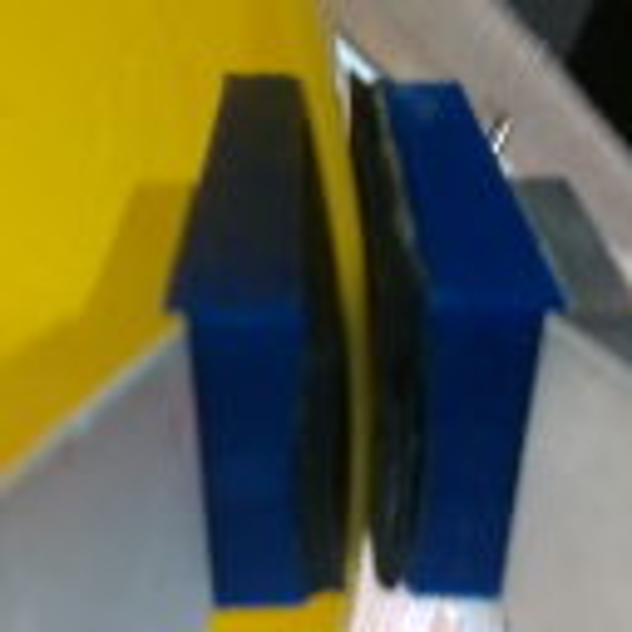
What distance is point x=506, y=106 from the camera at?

66.3 centimeters.

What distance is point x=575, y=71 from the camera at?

78.6 centimeters.

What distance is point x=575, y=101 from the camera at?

67.7 centimeters.

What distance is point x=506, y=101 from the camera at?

66.2 centimeters.

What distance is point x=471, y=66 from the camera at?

65.1 centimeters.

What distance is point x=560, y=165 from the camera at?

68.3 centimeters.

